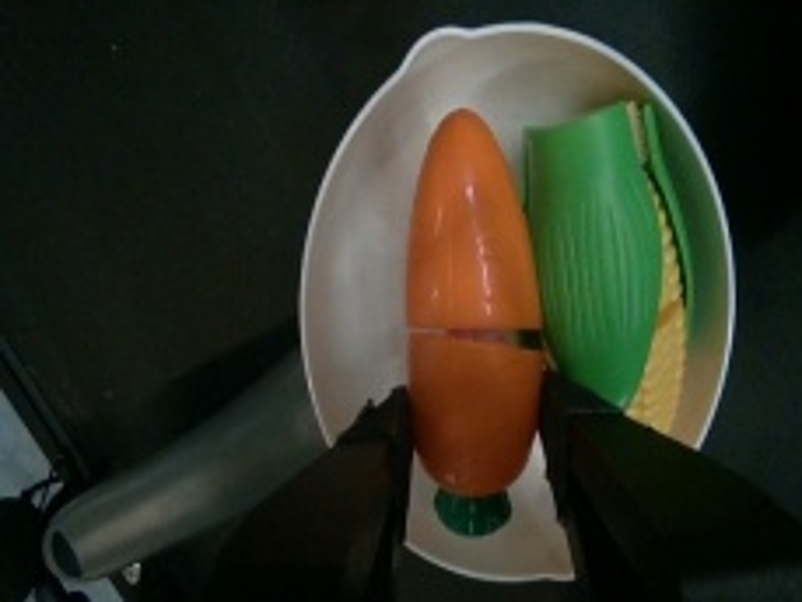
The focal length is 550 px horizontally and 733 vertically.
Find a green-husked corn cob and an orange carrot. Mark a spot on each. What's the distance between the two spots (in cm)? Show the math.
Green-husked corn cob: at (625, 229), depth ≈ 13.6 cm
Orange carrot: at (474, 302), depth ≈ 12.3 cm
Offset in the image plane ≈ 4.0 cm
Depth offset = 13.6 - 12.3 = 1.3 cm
Total distance = √(offset in the image plane² + depth offset²) = √(4.0² + 1.3²) = 4.2 cm
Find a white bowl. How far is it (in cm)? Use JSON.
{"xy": [365, 141], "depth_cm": 14.9}
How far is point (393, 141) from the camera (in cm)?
15.8
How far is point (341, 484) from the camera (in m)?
0.10
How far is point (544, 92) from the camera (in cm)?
15.2
